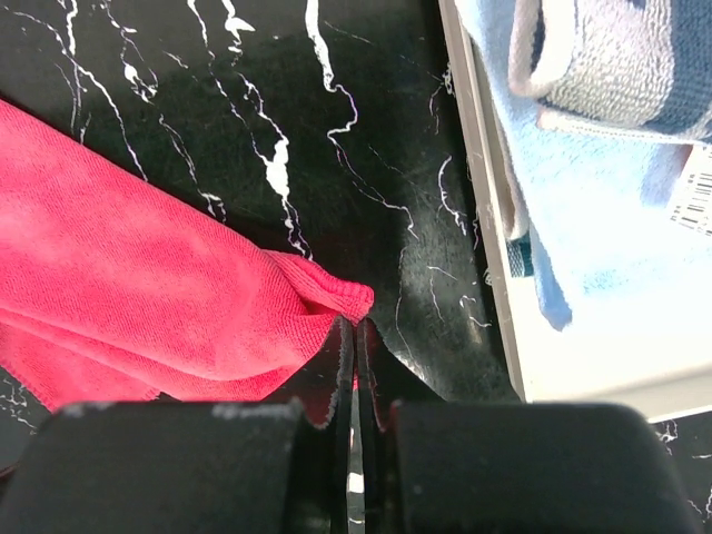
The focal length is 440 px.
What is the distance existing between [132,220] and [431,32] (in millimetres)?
171

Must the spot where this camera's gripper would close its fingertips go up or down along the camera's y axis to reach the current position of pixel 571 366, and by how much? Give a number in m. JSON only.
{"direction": "down", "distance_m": 0.027}

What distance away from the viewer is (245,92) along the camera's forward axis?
213mm

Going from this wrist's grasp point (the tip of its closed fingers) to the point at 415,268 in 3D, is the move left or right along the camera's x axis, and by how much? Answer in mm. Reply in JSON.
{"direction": "right", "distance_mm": 31}

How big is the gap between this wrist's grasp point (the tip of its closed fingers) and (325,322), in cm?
3.3

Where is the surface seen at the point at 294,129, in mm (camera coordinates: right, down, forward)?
(-33, -71, 217)

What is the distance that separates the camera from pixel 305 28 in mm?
207

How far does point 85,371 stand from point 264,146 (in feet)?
0.509

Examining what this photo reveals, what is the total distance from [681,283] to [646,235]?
2.5 centimetres

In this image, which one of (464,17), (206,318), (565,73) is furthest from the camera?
(206,318)

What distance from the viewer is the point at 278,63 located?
21.0cm

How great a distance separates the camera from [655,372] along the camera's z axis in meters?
0.217

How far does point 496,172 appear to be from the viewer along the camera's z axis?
0.170m

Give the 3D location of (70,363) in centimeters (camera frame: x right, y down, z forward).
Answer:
(-15.7, 4.9, 23.3)

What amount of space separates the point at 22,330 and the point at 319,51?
0.698 feet

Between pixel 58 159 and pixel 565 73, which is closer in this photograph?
pixel 565 73

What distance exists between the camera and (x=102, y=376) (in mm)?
234

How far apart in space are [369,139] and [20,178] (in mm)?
173

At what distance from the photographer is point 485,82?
0.526 feet

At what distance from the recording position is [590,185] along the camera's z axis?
137 mm

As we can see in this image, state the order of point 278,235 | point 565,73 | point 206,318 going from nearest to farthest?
point 565,73
point 206,318
point 278,235

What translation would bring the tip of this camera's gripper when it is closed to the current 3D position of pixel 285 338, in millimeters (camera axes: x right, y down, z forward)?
(-29, 8, 32)

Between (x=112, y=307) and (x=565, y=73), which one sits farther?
(x=112, y=307)

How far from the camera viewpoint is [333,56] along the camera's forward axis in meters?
0.210

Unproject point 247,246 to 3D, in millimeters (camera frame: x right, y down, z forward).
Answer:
(-54, -12, 208)

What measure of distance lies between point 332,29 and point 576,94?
0.482ft

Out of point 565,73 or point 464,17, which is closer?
point 565,73
